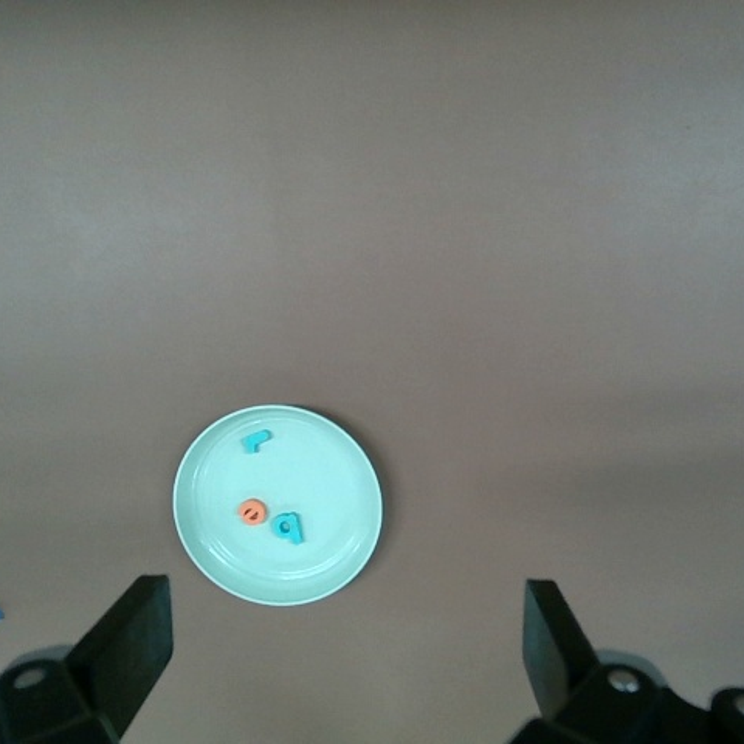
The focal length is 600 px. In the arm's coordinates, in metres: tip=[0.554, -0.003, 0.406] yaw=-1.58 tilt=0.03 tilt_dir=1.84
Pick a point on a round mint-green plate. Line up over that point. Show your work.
Round mint-green plate: pixel (312, 471)
Spot straight below the gripper: (390, 383)
Error right in the picture ≈ -0.076 m
Error up in the picture ≈ -0.084 m
Picture right, in the arm's axes = (cos(yaw), sin(yaw)) = (cos(-1.58), sin(-1.58)) = (-0.009, -1.000)
Picture up, in the arm's axes = (-sin(yaw), cos(yaw)) = (1.000, -0.009)
Move = error right × picture right + error up × picture up = -0.076 × (-0.009, -1.000) + (-0.084) × (1.000, -0.009) = (-0.083, 0.077) m
Goal = tip + move = (0.554, -0.003) + (-0.083, 0.077) = (0.471, 0.074) m
Distance to move = √((-0.083)² + 0.077²) = 0.113 m
Lined up already (within 0.02 m)? 0.113 ≥ 0.02, so no
